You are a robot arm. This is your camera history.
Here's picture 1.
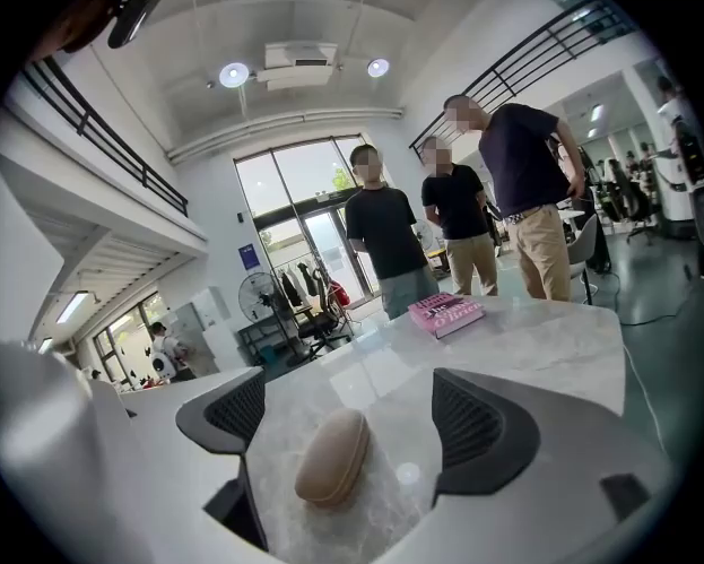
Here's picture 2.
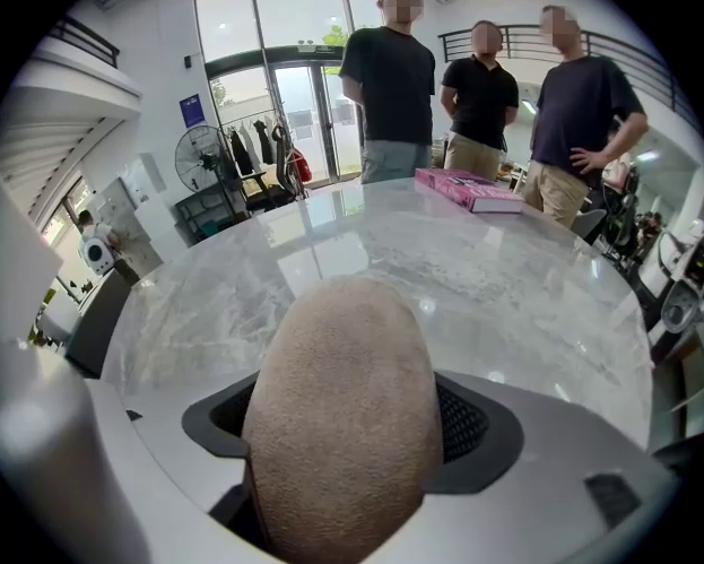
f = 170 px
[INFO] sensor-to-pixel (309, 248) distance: 22 cm
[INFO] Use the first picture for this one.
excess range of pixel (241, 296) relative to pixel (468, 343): 239 cm
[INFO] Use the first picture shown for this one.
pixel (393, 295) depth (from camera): 103 cm
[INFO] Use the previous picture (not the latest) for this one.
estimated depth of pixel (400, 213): 103 cm
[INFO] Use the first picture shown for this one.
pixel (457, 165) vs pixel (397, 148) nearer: Pixel (457, 165)
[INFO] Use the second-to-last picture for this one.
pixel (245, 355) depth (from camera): 245 cm
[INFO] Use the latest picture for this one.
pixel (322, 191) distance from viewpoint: 282 cm
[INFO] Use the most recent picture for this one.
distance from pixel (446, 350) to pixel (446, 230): 18 cm
